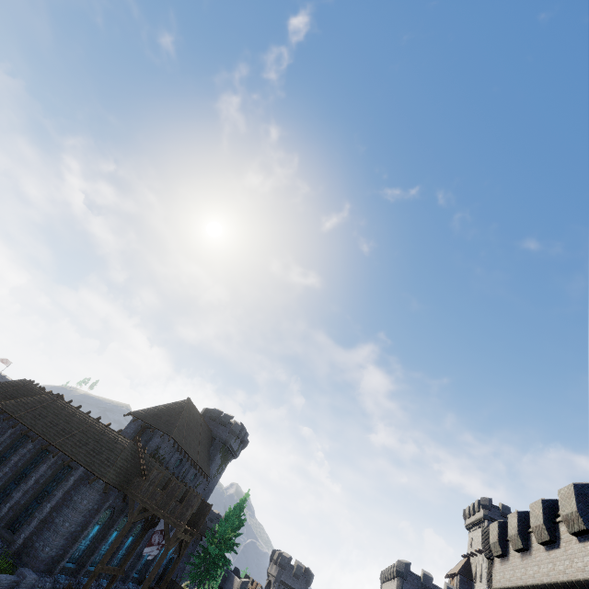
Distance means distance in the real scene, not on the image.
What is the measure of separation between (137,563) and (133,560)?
0.47m

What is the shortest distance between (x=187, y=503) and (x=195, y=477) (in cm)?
2174

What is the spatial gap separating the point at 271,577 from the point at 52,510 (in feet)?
156

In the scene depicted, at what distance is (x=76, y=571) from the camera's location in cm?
2294

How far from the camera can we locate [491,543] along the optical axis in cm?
1991

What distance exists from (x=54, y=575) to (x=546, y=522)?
31639mm

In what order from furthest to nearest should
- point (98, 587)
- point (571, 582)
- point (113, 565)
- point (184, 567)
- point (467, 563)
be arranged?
1. point (467, 563)
2. point (184, 567)
3. point (113, 565)
4. point (98, 587)
5. point (571, 582)

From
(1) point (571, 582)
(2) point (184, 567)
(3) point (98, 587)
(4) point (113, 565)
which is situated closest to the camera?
(1) point (571, 582)

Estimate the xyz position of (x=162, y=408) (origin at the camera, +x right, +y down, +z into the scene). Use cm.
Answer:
(-1711, 1473, 3816)

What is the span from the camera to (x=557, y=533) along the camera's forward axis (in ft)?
48.3

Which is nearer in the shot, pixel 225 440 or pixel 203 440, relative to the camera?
pixel 203 440

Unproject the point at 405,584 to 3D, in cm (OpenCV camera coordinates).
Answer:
(1543, 4039, 4097)

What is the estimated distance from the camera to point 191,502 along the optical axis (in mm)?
23266

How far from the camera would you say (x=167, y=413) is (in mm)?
37312

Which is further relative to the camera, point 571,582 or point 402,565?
point 402,565

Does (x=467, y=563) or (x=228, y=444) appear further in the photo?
(x=467, y=563)

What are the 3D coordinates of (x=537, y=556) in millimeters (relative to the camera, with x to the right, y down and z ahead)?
(12995, 14031, 15781)

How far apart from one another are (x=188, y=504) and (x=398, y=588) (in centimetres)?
3765

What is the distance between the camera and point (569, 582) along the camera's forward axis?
13094 mm

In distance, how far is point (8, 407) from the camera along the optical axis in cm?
2833

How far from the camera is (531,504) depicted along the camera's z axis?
1655 centimetres

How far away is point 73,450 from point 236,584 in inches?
1888

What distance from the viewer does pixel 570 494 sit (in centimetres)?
1373
